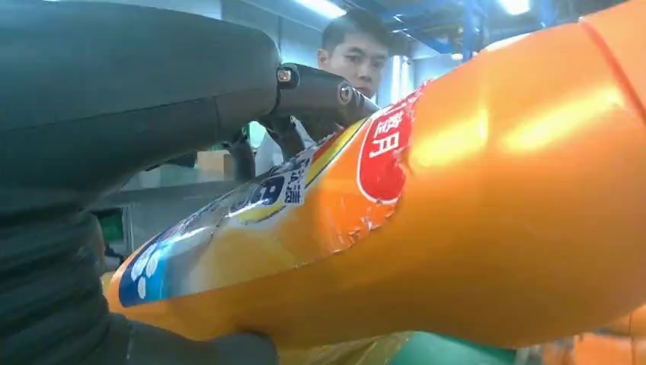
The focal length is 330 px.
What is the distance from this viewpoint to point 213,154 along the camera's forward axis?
3.732ft

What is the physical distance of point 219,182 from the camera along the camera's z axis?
0.89 meters
